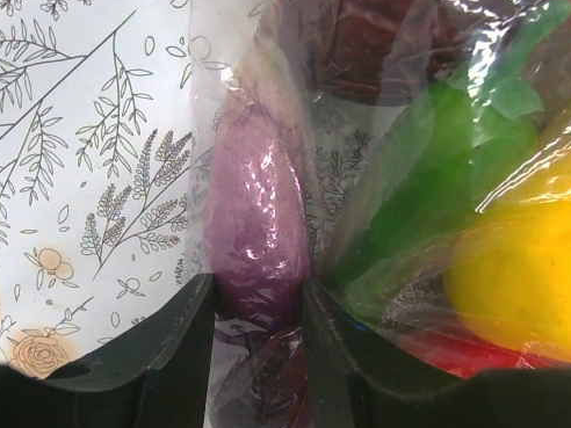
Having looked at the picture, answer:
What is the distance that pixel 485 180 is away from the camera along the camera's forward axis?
0.109 m

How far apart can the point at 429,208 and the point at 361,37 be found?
0.046 meters

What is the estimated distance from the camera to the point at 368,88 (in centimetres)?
12.6

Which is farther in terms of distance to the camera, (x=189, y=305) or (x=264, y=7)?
(x=264, y=7)

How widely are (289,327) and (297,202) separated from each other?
0.039 meters

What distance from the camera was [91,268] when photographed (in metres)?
0.185

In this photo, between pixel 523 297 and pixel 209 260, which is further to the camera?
pixel 209 260

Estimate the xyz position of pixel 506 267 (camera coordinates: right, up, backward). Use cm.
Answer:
(5.4, -1.3, -11.3)

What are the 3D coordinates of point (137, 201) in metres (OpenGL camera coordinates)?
(-0.058, 0.005, -0.176)

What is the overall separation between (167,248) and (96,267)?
0.107 ft

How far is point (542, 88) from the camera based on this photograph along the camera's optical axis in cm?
10.5

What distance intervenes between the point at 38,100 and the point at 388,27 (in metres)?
0.128

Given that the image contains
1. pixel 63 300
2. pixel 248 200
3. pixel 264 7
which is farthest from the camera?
pixel 63 300

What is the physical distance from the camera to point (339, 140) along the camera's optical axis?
0.513 ft

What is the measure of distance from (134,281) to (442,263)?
12.3 cm

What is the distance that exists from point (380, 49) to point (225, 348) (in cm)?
9.9

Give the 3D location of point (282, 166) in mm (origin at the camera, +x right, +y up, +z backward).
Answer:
(-1, 13, -130)

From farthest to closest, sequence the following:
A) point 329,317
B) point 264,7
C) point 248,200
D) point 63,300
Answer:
1. point 63,300
2. point 264,7
3. point 248,200
4. point 329,317

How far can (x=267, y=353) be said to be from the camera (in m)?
0.140

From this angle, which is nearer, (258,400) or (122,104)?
(258,400)

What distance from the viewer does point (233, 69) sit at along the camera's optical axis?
0.159 meters

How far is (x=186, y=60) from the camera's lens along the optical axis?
0.159 meters

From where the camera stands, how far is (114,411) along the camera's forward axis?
0.141 feet
